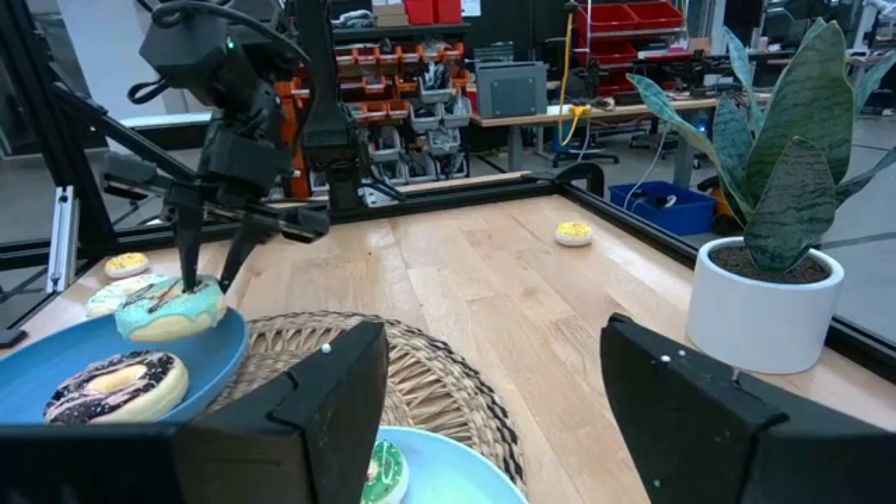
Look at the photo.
<question>Which side of centre, left or right, is the only one the donut near [129, 387] is present in?</question>
<answer>left</answer>
<question>If the picture stays fixed, which way must the frame move to put the plant pot near [758, 321] in the centre, right or left?</question>
<answer>right</answer>
